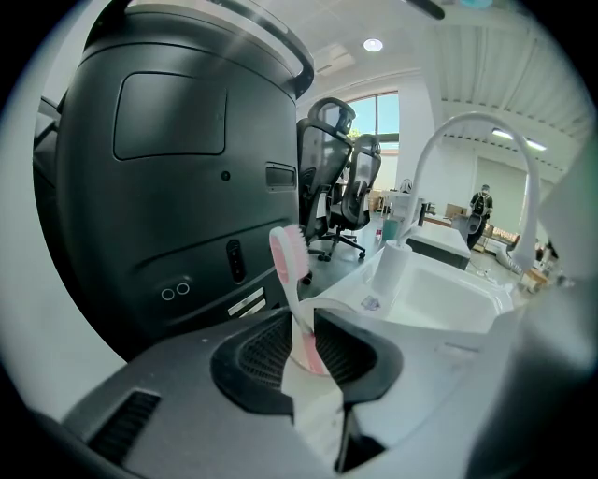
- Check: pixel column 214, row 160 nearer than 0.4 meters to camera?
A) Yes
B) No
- A) Yes
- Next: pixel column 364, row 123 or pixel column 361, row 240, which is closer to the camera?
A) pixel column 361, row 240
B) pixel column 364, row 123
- A) pixel column 361, row 240
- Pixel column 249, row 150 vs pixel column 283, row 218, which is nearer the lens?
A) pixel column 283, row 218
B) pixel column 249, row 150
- B) pixel column 249, row 150
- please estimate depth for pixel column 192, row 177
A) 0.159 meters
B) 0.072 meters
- A) 0.159 meters
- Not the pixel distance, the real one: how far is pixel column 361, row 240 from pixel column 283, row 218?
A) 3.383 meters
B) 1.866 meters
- B) 1.866 meters
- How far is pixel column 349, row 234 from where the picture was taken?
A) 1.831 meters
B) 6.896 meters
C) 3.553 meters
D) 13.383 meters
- A) 1.831 meters
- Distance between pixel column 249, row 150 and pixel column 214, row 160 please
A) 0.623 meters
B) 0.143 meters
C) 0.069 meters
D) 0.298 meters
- C) 0.069 meters
